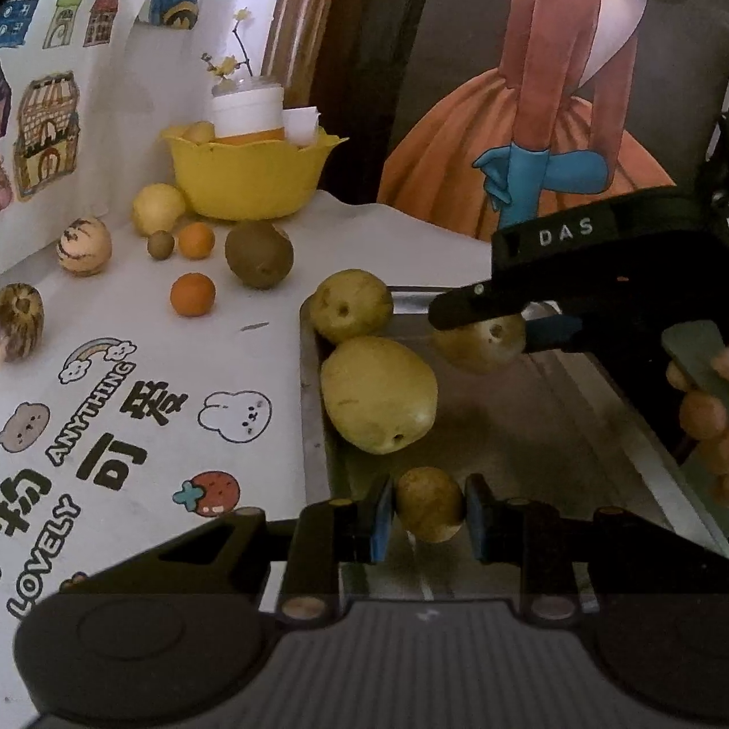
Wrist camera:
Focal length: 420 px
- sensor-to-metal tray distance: 25 cm
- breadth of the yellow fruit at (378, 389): 5 cm
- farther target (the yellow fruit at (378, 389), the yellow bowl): the yellow bowl
